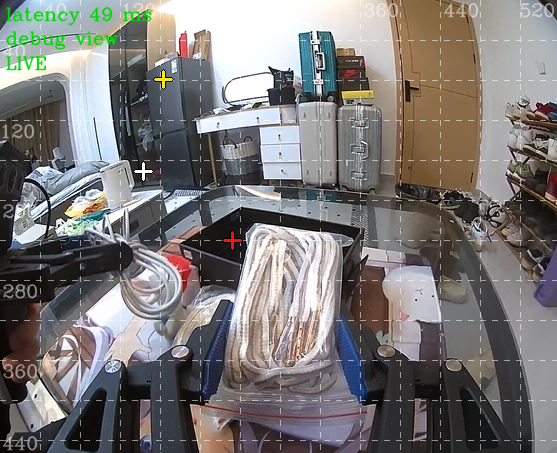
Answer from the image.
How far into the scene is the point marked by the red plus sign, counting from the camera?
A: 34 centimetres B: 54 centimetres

A

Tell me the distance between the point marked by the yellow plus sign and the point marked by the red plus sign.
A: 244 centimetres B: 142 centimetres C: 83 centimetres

A

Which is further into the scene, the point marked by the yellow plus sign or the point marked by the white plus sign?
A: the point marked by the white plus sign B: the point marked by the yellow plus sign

A

